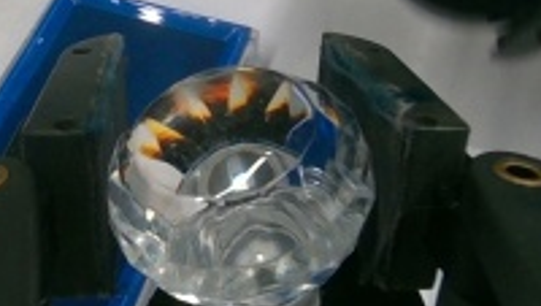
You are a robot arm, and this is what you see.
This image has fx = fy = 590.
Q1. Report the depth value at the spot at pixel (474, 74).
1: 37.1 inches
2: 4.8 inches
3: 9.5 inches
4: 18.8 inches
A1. 3

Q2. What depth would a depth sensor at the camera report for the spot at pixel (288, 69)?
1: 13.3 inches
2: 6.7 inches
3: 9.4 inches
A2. 3

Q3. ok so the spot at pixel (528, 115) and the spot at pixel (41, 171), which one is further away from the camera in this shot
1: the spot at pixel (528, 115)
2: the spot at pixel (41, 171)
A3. 1

